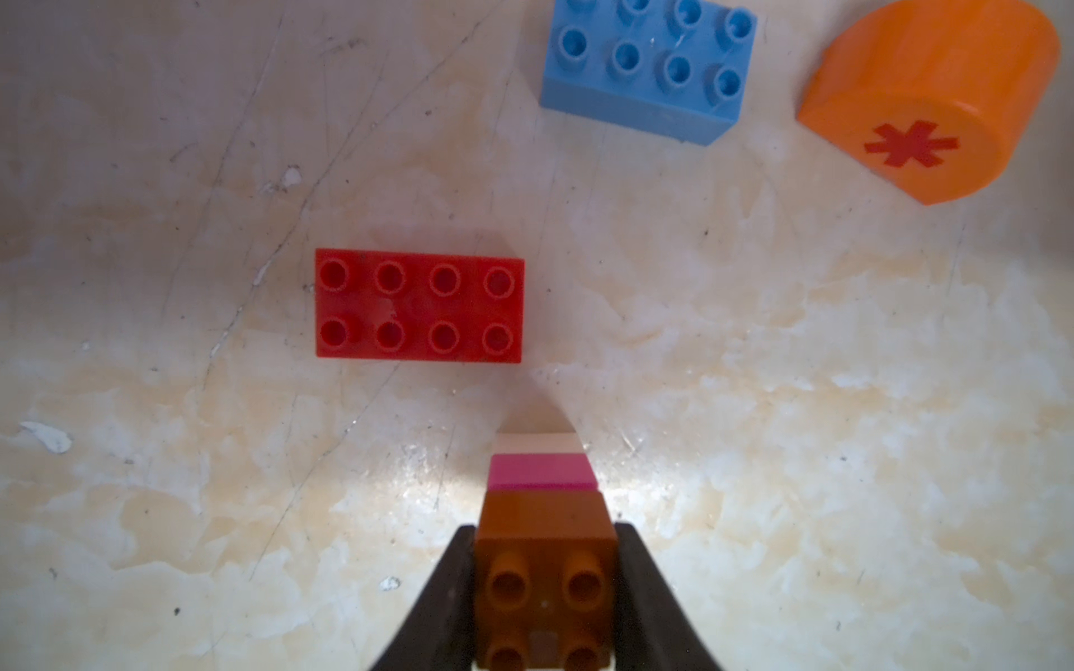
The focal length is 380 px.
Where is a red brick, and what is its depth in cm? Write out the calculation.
Position in the image: (418, 305)
Edge pixels: (315, 302), (523, 310)
Size in pixels = sqrt((523 - 315)^2 + (310 - 302)^2) = 208 px
Real size: about 6.3 cm
Distance = focal length * real size / size in pixels = 380 * 6.3 / 208 = 11.5 cm
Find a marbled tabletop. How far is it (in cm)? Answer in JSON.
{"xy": [174, 465], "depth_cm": 13.4}
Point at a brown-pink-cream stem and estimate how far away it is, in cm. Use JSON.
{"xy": [540, 474], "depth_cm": 10.8}
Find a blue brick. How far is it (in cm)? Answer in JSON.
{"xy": [645, 63], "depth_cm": 11.8}
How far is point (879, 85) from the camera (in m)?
0.12
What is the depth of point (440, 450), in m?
0.14
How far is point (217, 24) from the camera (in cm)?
12.4
